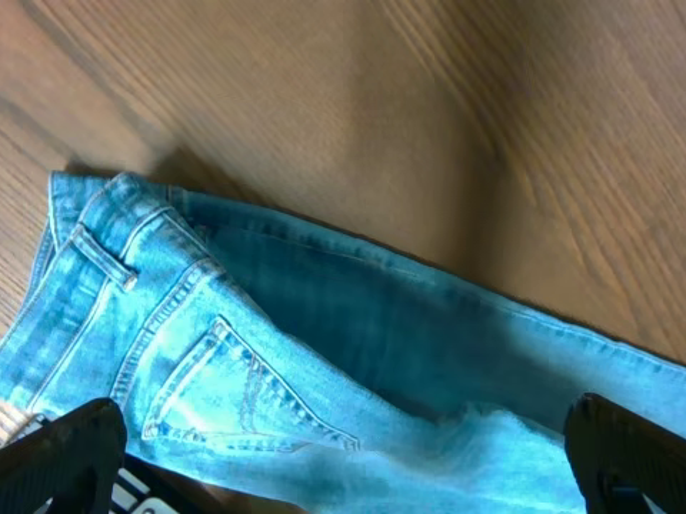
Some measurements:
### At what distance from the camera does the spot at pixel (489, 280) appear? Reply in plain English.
The spot at pixel (489, 280) lies at roughly 15.8 inches from the camera.

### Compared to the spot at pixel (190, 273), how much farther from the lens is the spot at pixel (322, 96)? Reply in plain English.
From the camera, the spot at pixel (322, 96) is more distant than the spot at pixel (190, 273) by 3.2 inches.

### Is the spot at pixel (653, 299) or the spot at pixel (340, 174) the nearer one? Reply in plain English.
From the camera's viewpoint, the closer of the spot at pixel (653, 299) and the spot at pixel (340, 174) is the spot at pixel (340, 174).

